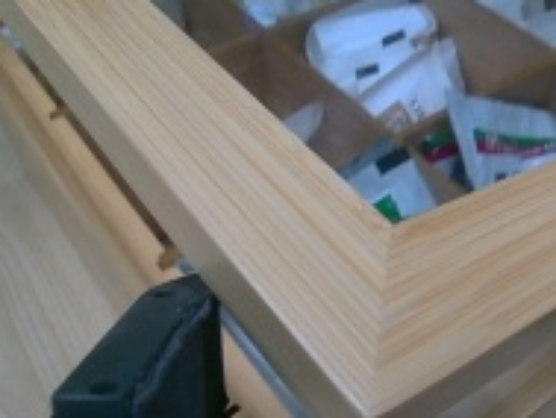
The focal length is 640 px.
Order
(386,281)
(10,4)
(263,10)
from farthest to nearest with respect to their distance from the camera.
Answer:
(263,10), (10,4), (386,281)

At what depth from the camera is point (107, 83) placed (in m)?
0.127

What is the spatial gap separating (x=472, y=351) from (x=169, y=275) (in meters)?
0.082

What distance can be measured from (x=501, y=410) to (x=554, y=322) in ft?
0.143

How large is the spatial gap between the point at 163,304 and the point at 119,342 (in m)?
0.013

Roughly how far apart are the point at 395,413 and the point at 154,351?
0.095ft

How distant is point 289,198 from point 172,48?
0.061 metres

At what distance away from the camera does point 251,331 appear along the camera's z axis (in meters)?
0.091

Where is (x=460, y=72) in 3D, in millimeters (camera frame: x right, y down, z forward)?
(69, -51, 239)

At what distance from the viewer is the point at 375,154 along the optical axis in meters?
0.171

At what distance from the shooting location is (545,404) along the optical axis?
0.399 ft

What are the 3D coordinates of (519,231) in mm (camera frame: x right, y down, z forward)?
(37, 3, 94)

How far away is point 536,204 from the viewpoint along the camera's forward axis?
0.331ft

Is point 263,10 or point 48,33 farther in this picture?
point 263,10

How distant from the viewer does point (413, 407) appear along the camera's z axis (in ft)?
0.247

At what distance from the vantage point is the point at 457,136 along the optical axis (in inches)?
6.44

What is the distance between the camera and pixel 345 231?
0.093 metres

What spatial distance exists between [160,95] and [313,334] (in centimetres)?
6.3

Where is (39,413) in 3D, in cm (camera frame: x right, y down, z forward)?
(-7.6, 6.7, 21.4)

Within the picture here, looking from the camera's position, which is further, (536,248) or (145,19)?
(145,19)

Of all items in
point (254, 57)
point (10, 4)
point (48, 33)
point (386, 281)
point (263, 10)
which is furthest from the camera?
point (263, 10)

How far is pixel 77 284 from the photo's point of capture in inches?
9.85

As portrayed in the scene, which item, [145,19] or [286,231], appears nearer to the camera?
[286,231]
